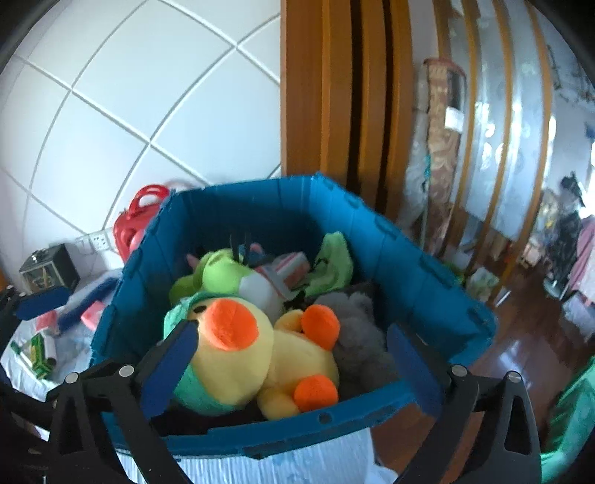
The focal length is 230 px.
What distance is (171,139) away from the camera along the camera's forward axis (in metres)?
0.60

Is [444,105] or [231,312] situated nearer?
[231,312]

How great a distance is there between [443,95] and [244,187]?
0.91 m

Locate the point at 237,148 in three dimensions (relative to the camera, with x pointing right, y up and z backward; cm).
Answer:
(-18.3, 34.6, -69.5)

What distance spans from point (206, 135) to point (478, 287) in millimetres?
1377

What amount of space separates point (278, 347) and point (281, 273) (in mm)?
288

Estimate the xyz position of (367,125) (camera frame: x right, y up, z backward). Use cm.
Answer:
(25.0, 42.2, -64.8)

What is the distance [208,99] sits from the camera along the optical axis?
1.876 feet

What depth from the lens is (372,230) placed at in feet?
1.21

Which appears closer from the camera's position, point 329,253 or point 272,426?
point 272,426

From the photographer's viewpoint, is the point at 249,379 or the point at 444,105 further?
the point at 444,105

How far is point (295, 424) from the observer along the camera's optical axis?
4.72 inches

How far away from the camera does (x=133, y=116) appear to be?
500 millimetres

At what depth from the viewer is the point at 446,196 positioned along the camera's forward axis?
2.852 feet

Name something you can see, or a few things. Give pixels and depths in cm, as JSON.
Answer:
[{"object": "duck", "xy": [238, 354], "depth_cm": 16.0}, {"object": "grey plush", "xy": [357, 320], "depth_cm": 23.8}]

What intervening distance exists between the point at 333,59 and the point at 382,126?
0.943ft

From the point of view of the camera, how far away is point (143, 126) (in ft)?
1.75

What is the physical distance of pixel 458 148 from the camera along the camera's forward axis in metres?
0.76
